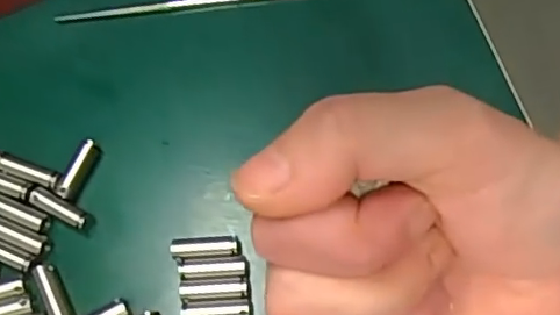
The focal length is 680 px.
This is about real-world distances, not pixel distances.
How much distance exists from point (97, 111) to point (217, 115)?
0.050 m

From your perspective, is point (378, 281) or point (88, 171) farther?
point (88, 171)

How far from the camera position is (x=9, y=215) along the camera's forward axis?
266 mm

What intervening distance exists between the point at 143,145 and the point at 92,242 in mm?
43

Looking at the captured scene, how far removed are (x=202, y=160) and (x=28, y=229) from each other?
0.230ft

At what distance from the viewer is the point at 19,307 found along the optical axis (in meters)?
0.250

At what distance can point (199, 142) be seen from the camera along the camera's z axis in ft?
0.904

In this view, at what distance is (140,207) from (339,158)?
0.148 metres

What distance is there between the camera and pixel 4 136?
0.931 feet

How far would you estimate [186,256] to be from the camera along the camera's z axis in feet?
0.832

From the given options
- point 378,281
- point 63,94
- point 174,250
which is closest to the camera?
point 378,281

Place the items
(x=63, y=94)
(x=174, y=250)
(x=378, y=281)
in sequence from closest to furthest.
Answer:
(x=378, y=281) < (x=174, y=250) < (x=63, y=94)

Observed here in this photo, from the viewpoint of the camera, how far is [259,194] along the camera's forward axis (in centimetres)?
13.9

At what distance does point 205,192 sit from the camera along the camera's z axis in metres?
0.267

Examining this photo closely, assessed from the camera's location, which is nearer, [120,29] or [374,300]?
[374,300]

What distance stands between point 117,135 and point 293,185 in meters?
0.157

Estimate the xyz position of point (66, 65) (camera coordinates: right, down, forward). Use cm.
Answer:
(-8.9, -3.8, 29.2)

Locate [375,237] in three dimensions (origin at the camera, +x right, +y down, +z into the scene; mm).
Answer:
(21, 17, 144)

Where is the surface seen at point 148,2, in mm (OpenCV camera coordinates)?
(-56, -66, 299)

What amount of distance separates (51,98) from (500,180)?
0.204 m

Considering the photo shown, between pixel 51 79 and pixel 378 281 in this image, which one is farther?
pixel 51 79

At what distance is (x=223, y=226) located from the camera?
0.258m

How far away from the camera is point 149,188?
27.1cm
